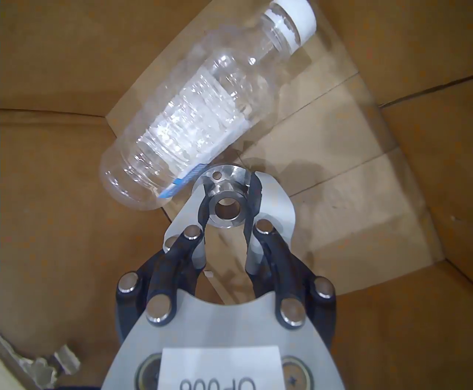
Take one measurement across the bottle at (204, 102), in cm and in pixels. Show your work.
Actual size: about 17.6 cm
Opposite edges: (106, 188), (312, 10)
Size in the image = sqrt((312 - 106)^2 + (188 - 10)^2) = 272 px
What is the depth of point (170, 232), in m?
0.088
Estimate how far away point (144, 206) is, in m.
0.139
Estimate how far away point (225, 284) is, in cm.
20.5
